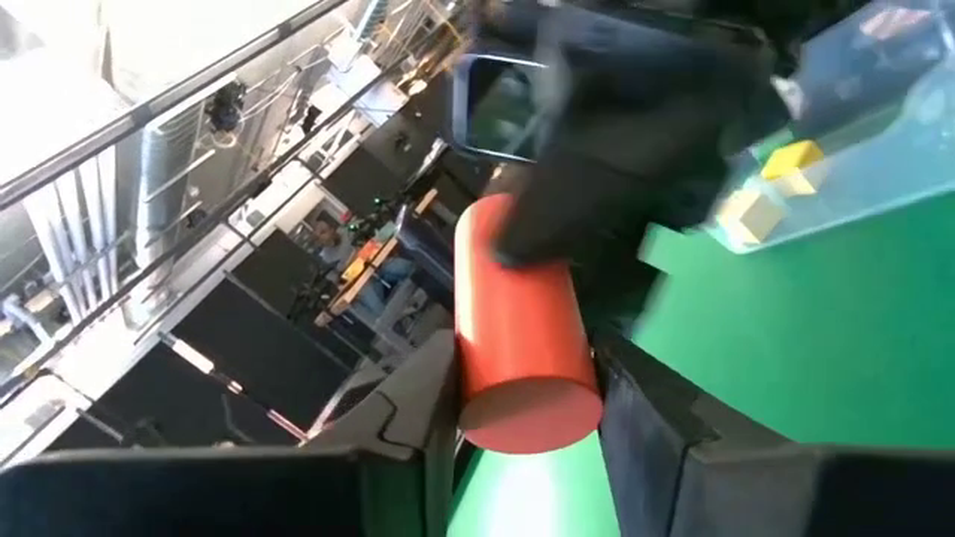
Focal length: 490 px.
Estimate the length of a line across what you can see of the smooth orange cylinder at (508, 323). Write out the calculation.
True size ~ 2.6 cm
Endpoints: (455, 326), (580, 320)
Size in the image = sqrt((580 - 455)**2 + (326 - 320)**2) = 125 px
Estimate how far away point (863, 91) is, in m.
0.39
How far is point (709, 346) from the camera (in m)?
0.35
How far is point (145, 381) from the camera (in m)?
3.22
